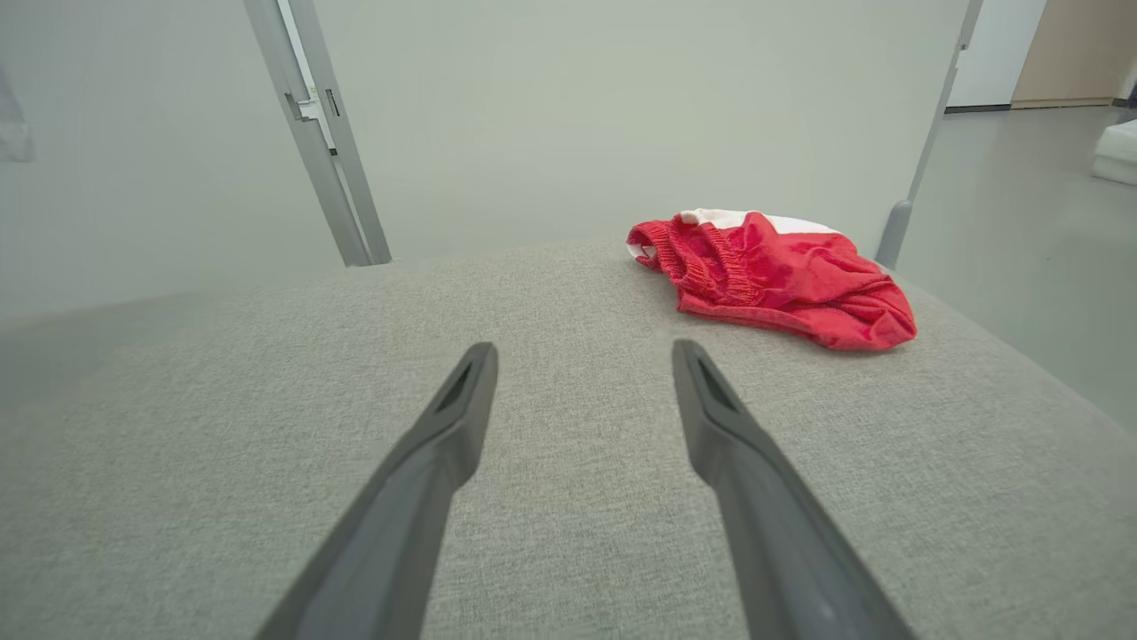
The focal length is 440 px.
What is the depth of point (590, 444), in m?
0.217
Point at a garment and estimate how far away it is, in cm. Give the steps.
Pixel: (767, 272)
Opposite edges: (628, 237), (910, 307)
Size in pixels = sqrt((910 - 628)**2 + (307 - 237)**2) = 291 px
True size ~ 20.1 cm
Distance = focal length * true size / size in pixels = 440 * 20.1 / 291 = 30.4 cm
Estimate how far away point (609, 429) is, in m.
0.224
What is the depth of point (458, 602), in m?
0.162
